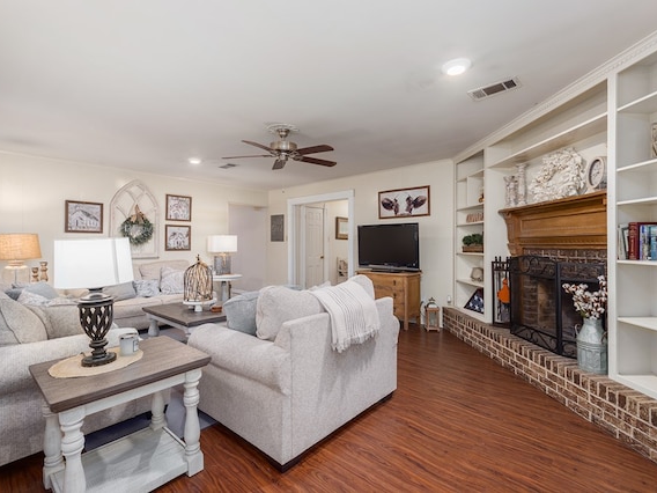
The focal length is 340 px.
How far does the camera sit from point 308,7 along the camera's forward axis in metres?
1.71

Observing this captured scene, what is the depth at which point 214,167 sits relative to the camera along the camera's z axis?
521 cm

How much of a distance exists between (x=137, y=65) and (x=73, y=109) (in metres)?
1.19

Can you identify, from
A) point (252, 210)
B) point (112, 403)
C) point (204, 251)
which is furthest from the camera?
point (252, 210)

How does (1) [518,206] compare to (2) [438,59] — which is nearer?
(2) [438,59]

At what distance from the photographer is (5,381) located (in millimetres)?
1776

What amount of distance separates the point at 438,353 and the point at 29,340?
3.47 metres

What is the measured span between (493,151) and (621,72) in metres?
1.62

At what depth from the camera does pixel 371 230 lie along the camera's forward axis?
17.4 feet

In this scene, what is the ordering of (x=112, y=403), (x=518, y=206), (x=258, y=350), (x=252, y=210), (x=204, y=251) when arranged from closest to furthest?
(x=112, y=403) → (x=258, y=350) → (x=518, y=206) → (x=204, y=251) → (x=252, y=210)

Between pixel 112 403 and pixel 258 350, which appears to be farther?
pixel 258 350

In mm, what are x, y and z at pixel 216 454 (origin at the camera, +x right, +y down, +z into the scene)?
(-647, 1206, 1985)

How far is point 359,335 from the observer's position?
7.02 ft

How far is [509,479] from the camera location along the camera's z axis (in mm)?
1724

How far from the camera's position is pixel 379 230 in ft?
17.1

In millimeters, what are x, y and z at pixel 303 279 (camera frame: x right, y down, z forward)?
(-520, 698, 7195)

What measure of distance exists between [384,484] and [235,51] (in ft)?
8.52

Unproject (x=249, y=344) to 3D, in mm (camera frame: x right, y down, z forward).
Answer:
(-464, 574, 2002)

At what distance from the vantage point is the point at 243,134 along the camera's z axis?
3.67 metres

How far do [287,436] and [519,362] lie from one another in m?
2.29

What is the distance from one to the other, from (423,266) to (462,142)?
6.22 ft

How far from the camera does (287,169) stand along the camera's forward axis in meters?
5.42
